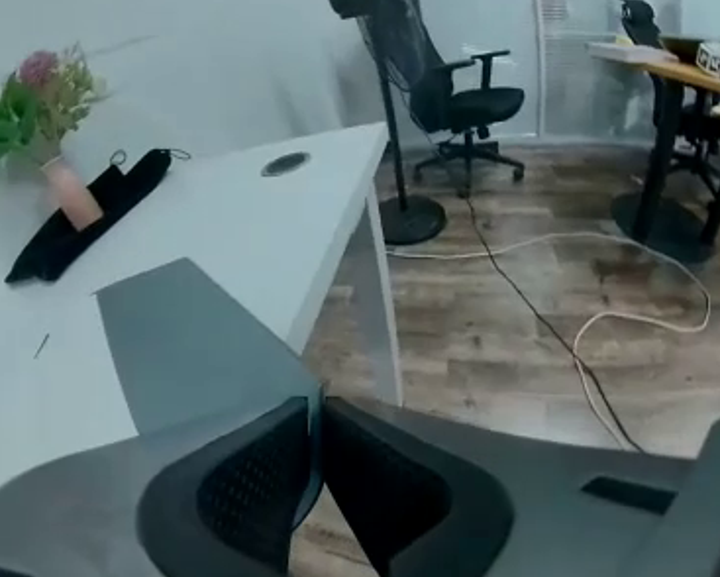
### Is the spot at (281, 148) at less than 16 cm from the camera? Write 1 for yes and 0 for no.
0

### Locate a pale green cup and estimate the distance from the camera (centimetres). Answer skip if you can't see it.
skip

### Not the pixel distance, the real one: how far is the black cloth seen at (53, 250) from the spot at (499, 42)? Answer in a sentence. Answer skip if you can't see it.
The black cloth seen at (53, 250) and the spot at (499, 42) sit about 232.5 cm from each other.

